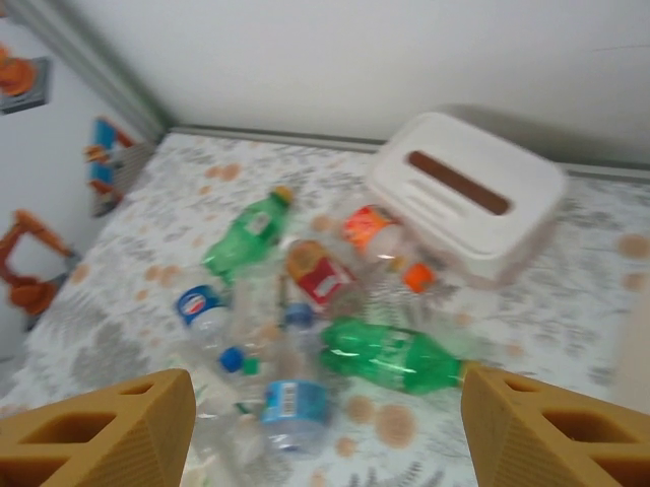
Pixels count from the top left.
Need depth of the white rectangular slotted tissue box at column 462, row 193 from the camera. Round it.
The camera is 41 cm from the white rectangular slotted tissue box at column 462, row 193.
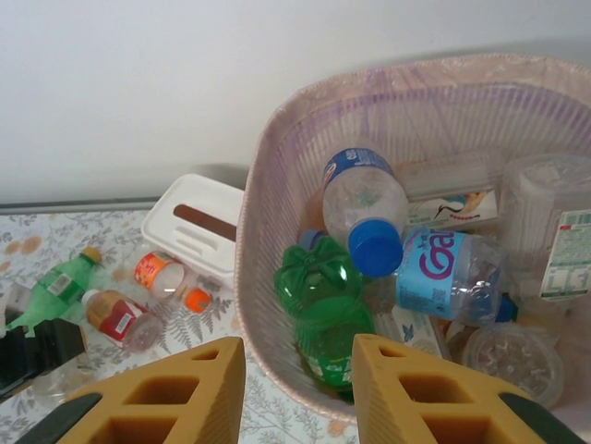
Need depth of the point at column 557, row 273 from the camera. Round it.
The camera is 24 cm from the point at column 557, row 273.
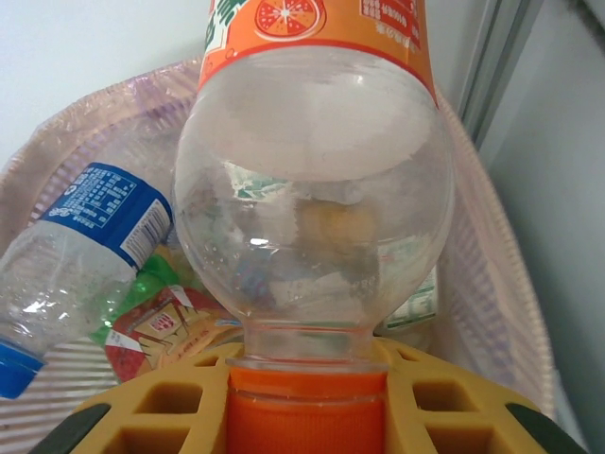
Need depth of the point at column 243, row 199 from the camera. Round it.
The camera is 8 cm from the point at column 243, row 199.
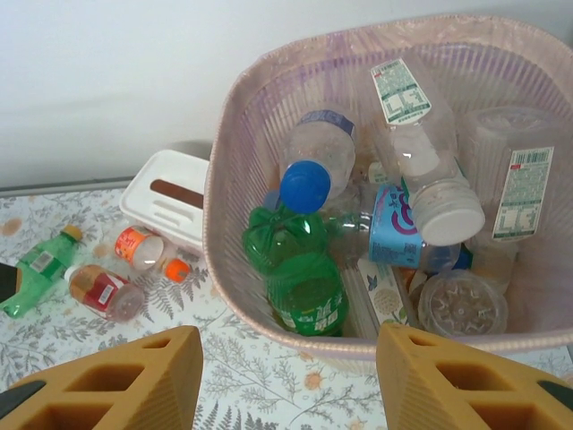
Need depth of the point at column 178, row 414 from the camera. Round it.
The camera is 8 cm from the point at column 178, row 414.
